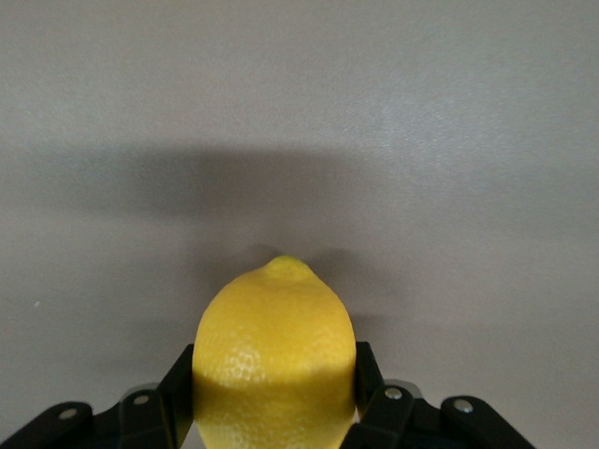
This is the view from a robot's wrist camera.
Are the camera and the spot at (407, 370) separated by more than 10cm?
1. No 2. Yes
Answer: 2
